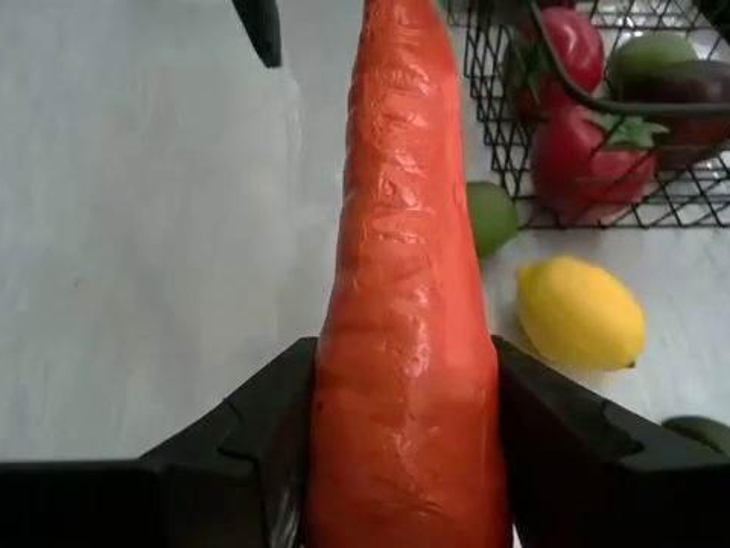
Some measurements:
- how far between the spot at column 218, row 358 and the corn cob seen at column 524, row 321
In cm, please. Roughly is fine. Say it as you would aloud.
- Not in the image.
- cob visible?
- No.
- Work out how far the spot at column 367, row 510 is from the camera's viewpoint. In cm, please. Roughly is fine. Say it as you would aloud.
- Seven centimetres.
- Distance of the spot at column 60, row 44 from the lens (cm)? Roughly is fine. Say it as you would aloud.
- Thirty-nine centimetres.
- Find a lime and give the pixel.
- column 493, row 216
